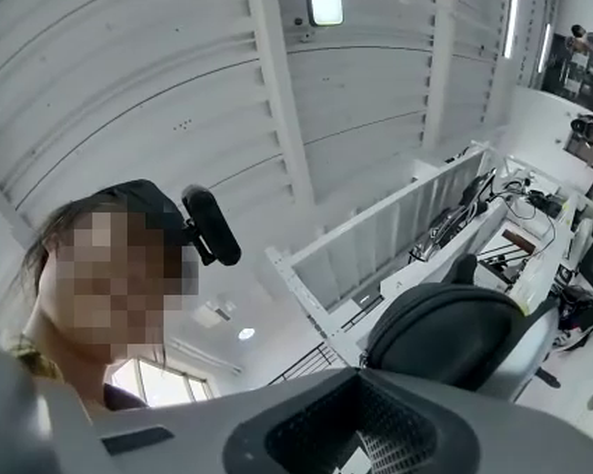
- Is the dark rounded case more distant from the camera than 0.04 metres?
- Yes
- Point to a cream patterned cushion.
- Not in view
